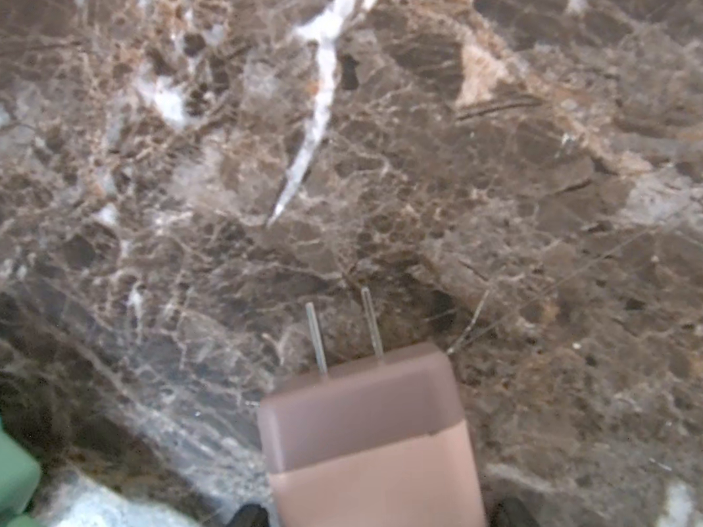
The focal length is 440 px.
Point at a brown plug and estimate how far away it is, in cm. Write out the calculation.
Position in the image: (365, 428)
Edges: (277, 510), (474, 466)
Span in the image = √((474 − 277)² + (510 − 466)²) = 202 px
Real span ≈ 4.0 cm
Depth = focal length × real span / span in the image = 440 × 4.0 / 202 = 8.7 cm
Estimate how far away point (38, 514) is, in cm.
11.3
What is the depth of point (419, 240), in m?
0.11
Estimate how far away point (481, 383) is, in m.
0.11
